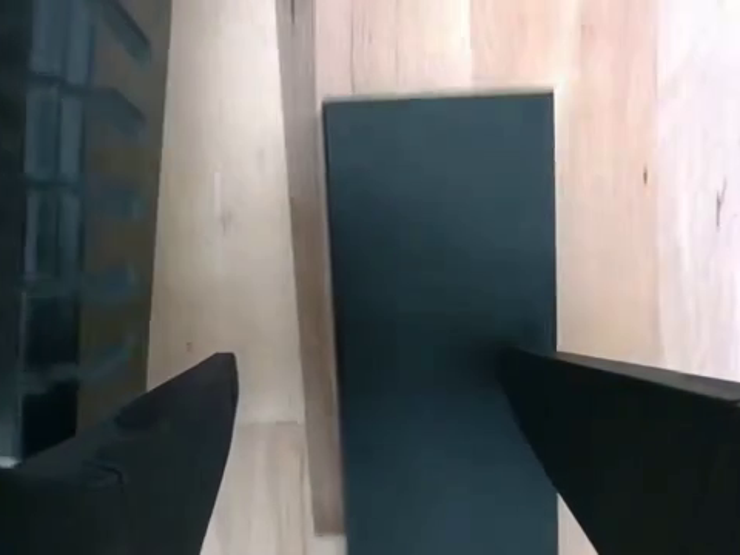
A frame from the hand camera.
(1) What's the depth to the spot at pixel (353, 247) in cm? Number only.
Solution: 11.0
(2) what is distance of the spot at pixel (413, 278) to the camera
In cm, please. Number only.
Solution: 11.1
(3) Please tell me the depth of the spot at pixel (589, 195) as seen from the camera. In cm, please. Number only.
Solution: 12.4
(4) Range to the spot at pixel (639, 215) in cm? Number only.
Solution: 12.6
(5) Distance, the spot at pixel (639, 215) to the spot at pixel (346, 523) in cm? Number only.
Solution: 10.2
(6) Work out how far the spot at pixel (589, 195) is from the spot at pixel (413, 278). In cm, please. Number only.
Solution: 4.9
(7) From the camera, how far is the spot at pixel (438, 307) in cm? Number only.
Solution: 11.2
